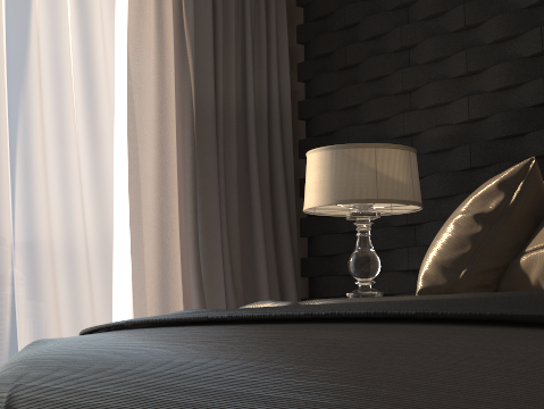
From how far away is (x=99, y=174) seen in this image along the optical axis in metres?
4.41

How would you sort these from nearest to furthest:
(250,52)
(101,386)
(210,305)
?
(101,386)
(210,305)
(250,52)

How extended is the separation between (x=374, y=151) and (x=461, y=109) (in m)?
0.63

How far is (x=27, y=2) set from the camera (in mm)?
4203

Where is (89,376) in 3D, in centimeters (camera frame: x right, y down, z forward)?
(-34, 32, 190)

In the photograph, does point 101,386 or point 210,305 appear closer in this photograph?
point 101,386

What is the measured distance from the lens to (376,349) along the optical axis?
4.49 feet

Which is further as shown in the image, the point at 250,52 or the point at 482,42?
the point at 250,52

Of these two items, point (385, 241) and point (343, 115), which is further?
point (343, 115)

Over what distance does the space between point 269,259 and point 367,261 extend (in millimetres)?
1180

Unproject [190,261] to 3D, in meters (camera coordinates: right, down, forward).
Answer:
(-0.37, 0.26, 4.54)

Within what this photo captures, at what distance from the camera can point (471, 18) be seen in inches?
161

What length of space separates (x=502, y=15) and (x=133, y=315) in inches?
80.5

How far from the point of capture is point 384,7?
460 cm

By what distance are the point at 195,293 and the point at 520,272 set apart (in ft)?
7.46

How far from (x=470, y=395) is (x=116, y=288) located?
11.2 feet

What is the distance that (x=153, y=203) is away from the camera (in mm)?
4559

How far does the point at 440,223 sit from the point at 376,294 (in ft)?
1.87

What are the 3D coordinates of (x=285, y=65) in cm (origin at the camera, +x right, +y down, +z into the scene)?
(7, -73, 518)

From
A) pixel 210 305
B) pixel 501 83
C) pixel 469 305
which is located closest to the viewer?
pixel 469 305

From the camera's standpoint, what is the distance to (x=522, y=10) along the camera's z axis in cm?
388

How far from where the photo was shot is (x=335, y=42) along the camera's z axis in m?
4.87

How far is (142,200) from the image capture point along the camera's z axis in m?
4.51
